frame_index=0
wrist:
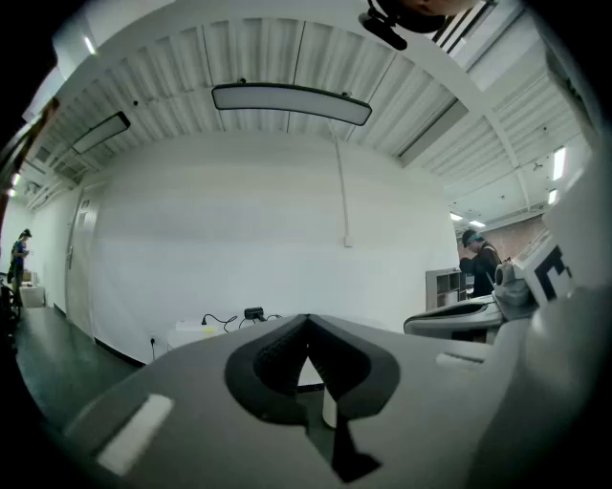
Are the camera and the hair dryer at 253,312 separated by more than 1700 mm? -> no
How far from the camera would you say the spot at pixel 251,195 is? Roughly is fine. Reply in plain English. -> 1149 mm.
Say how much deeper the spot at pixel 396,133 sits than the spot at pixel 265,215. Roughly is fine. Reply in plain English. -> Looks like 182 mm.
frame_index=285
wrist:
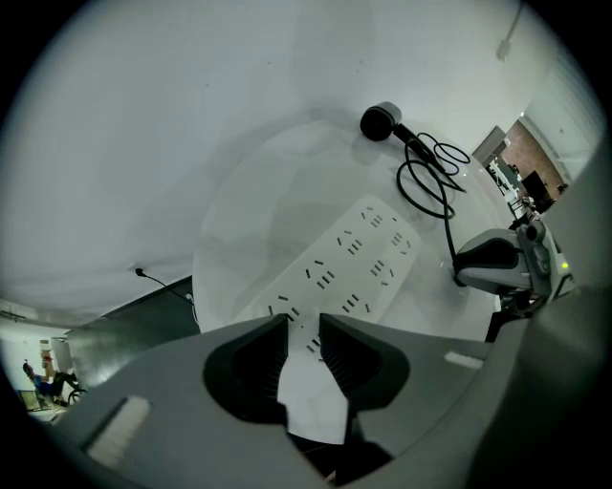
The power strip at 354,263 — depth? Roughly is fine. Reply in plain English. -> About 120 mm.
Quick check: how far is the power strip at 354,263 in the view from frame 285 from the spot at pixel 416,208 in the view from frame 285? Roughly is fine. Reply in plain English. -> 146 mm
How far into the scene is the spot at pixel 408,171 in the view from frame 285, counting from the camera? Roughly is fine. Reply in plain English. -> 200 mm from the camera.
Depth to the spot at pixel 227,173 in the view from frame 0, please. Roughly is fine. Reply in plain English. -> Around 1153 mm.
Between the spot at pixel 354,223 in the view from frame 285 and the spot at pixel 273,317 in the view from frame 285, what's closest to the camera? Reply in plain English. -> The closer one is the spot at pixel 273,317 in the view from frame 285.
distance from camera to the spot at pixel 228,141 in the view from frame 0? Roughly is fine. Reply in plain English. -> Its depth is about 1229 mm.
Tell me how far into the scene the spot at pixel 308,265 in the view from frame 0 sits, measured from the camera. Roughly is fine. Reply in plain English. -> Around 1114 mm.
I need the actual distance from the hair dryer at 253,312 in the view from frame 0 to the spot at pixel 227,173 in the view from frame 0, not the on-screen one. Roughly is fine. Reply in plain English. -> Approximately 1200 mm.
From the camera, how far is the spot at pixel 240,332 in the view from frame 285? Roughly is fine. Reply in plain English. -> It's 67 mm away.
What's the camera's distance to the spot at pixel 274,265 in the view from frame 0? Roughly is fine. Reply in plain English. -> I'd estimate 1068 mm.
